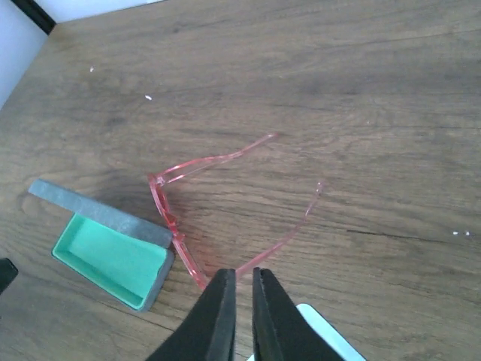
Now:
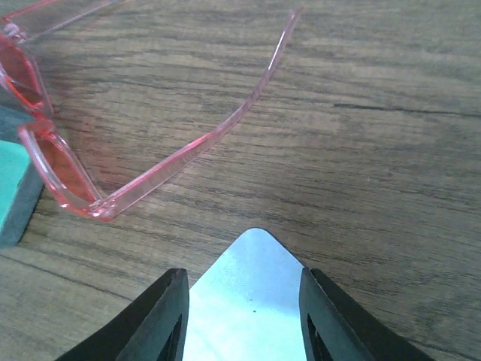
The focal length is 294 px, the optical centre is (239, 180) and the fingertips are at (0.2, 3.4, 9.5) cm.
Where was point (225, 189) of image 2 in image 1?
[284, 279]
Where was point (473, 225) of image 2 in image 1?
[432, 305]
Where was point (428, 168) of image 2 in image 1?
[403, 269]
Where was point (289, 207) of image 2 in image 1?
[323, 291]
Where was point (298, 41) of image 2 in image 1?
[324, 192]
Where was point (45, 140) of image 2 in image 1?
[180, 245]
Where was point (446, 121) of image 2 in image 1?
[411, 242]
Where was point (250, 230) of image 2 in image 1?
[300, 304]
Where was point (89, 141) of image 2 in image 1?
[198, 245]
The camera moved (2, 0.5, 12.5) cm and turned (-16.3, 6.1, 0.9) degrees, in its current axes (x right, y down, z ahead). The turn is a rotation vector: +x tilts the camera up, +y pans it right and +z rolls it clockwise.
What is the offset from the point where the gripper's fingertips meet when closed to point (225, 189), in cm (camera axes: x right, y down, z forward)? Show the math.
Match in image 1: (284, 279)
Lens distortion: small
Without the rotation = (284, 279) rotated by (16.3, -6.1, -0.9) degrees = (252, 191)
Disparity in x = 252 - 225 = 27 px
Pixels from centre = 252 - 239 = 13 px
Depth = (focal length * move right - pixels from centre * move ahead) / disparity = (294 * 2 - 13 * 12.5) / 27 = (588 - 162.5) / 27 = 425.5 / 27 = 15.8 cm
Right of the camera = (x - centre x) * depth / focal length = (225 - 239) * 15.8 / 294 = -0.8 cm
Down from the camera = (y - centre y) * depth / focal length = (189 - 180) * 15.8 / 294 = 0.5 cm
Offset = (right, down, depth) - fingertips = (-0.8, 0.5, 15.8) - (0.2, 3.4, 9.5) = (-1.0, -2.9, 6.3) cm
Is that point where the fingertips would close? no
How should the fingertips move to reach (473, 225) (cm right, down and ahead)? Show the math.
Match in image 1: (432, 305)
Lens distortion: small
Without the rotation = (432, 305) rotated by (16.3, -6.1, -0.9) degrees = (380, 208)
Disparity in x = 380 - 473 = -93 px
Pixels from centre = 380 - 239 = 141 px
Depth = (focal length * move right - pixels from centre * move ahead) / disparity = (294 * 2 - 141 * 12.5) / (-93) = (588 - 1762.5) / (-93) = -1174.5 / (-93) = 12.6 cm
Right of the camera ≈ 10.2 cm
Down from the camera ≈ 1.9 cm
Offset = (right, down, depth) - fingertips = (10.2, 1.9, 12.6) - (0.2, 3.4, 9.5) = (10.0, -1.5, 3.1) cm
Is that point where the fingertips would close? no
